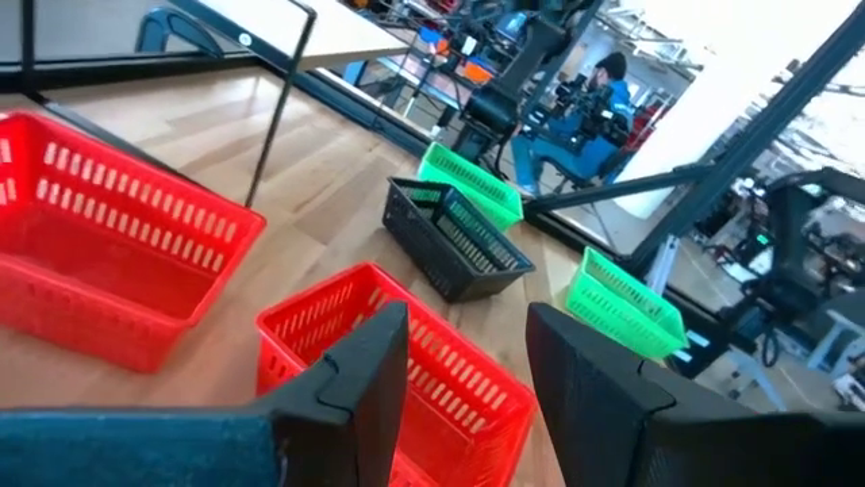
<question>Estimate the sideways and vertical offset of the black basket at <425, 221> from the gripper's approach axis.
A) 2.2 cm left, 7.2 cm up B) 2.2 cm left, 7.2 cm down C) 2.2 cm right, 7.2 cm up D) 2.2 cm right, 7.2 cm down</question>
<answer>B) 2.2 cm left, 7.2 cm down</answer>
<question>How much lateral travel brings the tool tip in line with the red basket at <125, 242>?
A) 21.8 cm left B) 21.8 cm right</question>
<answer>A) 21.8 cm left</answer>
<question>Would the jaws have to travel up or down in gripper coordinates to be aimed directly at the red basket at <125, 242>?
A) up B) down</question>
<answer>B) down</answer>
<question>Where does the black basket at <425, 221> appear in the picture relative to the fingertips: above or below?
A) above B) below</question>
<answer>A) above</answer>
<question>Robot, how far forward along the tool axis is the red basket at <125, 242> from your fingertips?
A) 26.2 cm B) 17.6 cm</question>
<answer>B) 17.6 cm</answer>
